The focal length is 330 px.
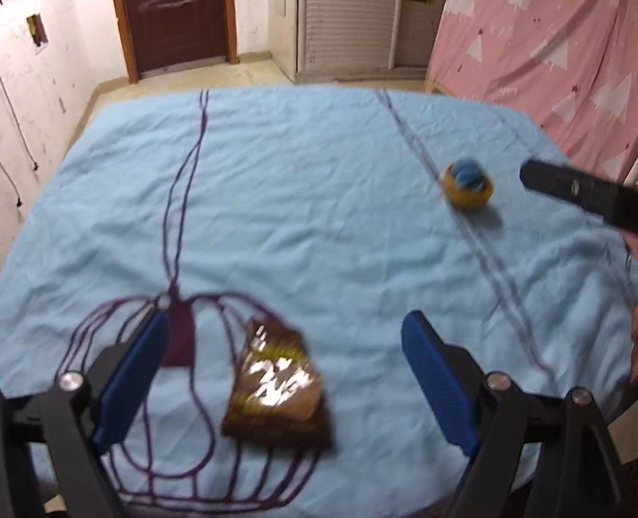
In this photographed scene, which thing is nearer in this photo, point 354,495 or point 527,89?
point 354,495

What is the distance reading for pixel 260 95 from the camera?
32.7 centimetres

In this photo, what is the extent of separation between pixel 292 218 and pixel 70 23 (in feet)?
7.92

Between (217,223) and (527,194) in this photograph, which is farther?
(527,194)

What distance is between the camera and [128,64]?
6.117 ft

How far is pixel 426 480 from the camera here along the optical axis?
122 mm

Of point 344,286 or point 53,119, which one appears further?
point 53,119

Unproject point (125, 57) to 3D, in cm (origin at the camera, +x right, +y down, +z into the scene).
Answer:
(-143.3, -150.6, 181.4)

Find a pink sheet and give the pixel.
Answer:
(562, 27)

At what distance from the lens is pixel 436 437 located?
0.14m

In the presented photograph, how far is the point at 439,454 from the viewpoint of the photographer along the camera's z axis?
0.425 feet

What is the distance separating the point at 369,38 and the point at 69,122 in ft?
6.71

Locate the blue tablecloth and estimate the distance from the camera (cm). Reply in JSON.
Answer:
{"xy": [306, 193], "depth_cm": 23.3}

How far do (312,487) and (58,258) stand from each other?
20.8 centimetres

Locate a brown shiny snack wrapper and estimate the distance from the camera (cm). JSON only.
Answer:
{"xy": [277, 388], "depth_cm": 13.3}

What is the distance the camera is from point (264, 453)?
0.13m

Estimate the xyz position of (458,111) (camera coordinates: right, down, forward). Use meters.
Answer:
(0.177, -0.177, 0.351)

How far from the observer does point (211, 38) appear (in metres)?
2.03

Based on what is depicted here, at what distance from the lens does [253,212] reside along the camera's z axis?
0.22 meters

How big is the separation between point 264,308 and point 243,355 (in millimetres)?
32
